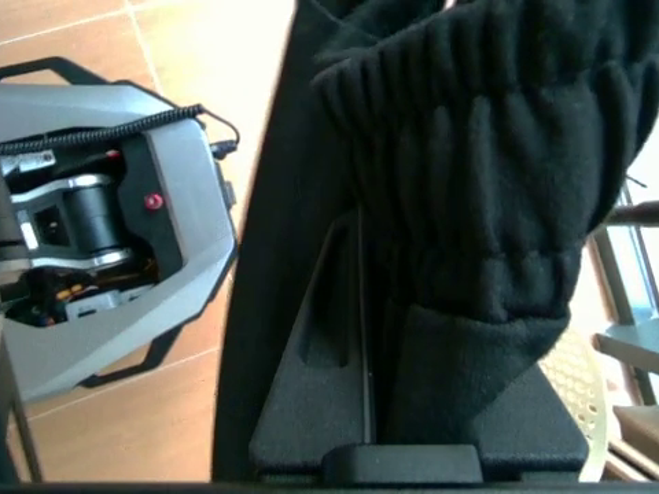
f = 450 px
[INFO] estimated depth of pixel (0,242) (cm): 36.5
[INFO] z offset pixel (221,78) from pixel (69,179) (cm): 21.3
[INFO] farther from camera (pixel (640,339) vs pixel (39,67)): pixel (640,339)
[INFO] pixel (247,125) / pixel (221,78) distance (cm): 12.2
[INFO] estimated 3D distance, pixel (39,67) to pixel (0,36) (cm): 30.8
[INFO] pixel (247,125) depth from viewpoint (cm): 106.6
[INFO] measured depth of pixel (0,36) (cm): 99.7
